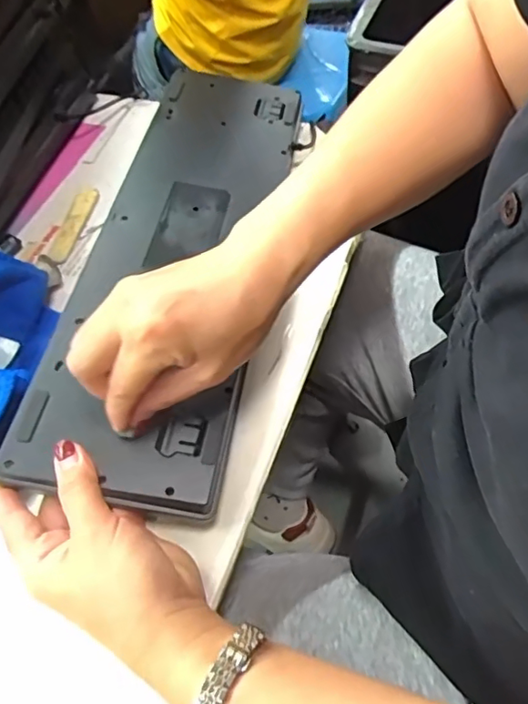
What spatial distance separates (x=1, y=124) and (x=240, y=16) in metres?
0.54

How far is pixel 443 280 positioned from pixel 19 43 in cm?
47.9

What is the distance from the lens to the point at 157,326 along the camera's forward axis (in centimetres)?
28.5

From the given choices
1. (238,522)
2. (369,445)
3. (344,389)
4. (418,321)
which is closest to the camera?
(238,522)

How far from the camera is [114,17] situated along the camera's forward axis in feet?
4.16

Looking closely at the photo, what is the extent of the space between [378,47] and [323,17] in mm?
1022

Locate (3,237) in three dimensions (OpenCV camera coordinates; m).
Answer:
(-0.236, -0.104, 0.517)

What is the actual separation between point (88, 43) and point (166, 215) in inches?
42.85

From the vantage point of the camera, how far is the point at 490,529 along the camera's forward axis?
0.24 metres

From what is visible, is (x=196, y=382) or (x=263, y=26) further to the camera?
(x=263, y=26)

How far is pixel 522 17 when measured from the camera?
283 millimetres

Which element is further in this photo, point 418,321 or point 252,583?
point 418,321

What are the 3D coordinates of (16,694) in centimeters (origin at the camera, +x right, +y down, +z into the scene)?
(-14.1, 19.6, 32.4)

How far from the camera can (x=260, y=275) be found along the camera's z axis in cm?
30.9

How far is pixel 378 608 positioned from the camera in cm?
36.9

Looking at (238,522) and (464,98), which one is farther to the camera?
(238,522)

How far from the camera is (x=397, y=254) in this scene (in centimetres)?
53.5

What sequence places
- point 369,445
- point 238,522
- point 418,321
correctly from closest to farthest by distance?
point 238,522, point 418,321, point 369,445

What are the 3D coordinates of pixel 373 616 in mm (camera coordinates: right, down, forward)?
(73, 174, 362)

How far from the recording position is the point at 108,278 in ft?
1.38

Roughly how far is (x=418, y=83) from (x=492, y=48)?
0.139 feet

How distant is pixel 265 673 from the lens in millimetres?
263

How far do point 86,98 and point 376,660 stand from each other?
618mm
